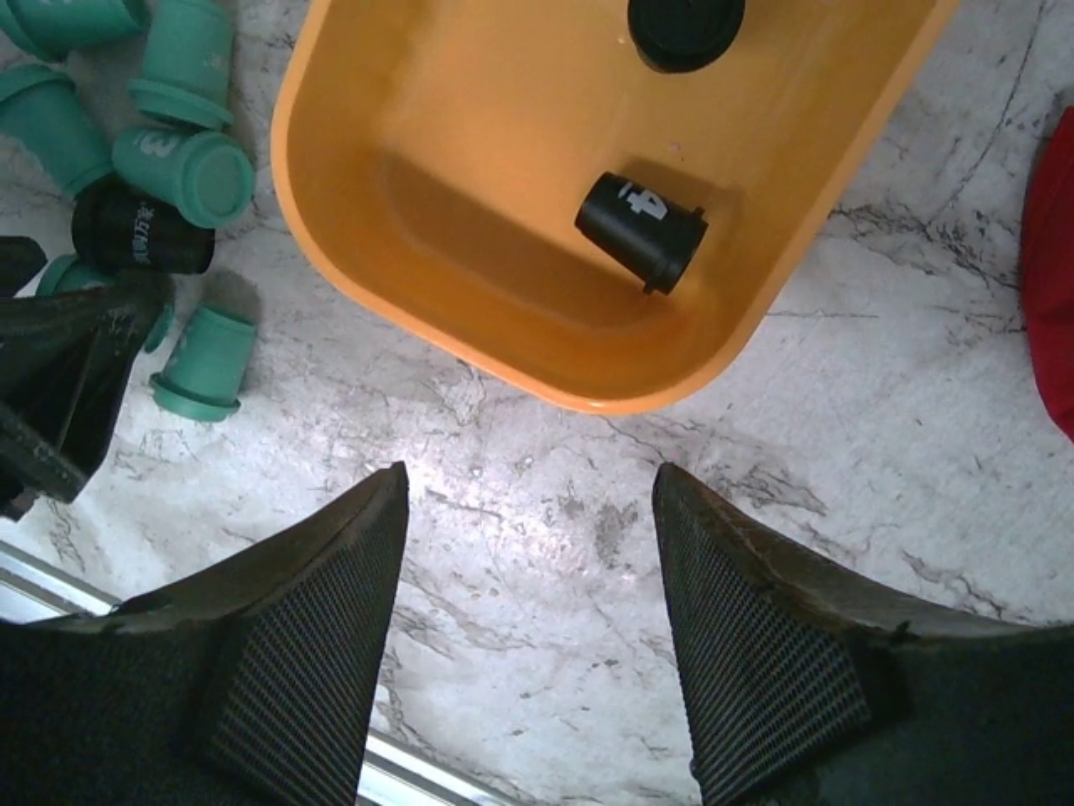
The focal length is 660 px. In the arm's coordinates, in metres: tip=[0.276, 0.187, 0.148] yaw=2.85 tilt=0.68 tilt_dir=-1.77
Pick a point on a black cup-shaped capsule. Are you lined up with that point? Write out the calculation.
Black cup-shaped capsule: at (650, 234)
Where the gripper would land, going straight down: (554, 384)
Gap right in the image: about 0.036 m
Gap up in the image: about 0.060 m
Image right, in the arm's axes = (cos(yaw), sin(yaw)) = (cos(2.85), sin(2.85)) = (-0.958, 0.287)
Image up, in the arm's axes = (-sin(yaw), cos(yaw)) = (-0.287, -0.958)
Move = gap right * image right + gap up * image up = 0.036 * (-0.958, 0.287) + 0.060 * (-0.287, -0.958) = (-0.052, -0.047) m
Goal = tip + move = (0.276, 0.187) + (-0.052, -0.047) = (0.224, 0.140) m
Distance to move = sqrt((-0.052)^2 + (-0.047)^2) = 0.070 m
Lined up (within 0.02 m)? 0.070 >= 0.02, so no
